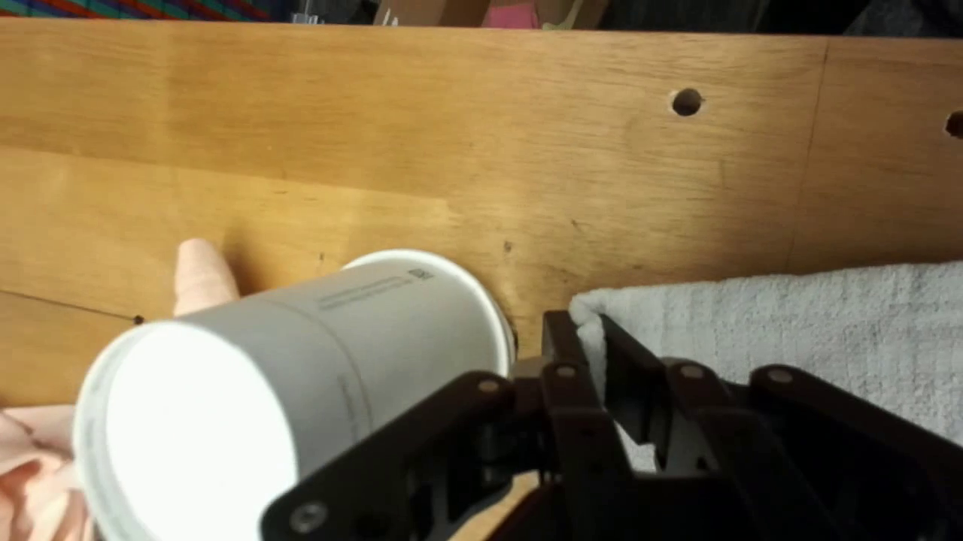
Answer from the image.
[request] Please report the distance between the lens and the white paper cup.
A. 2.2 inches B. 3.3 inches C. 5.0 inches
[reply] C
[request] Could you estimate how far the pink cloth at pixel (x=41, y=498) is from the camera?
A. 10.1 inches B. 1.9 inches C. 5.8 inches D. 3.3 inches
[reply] A
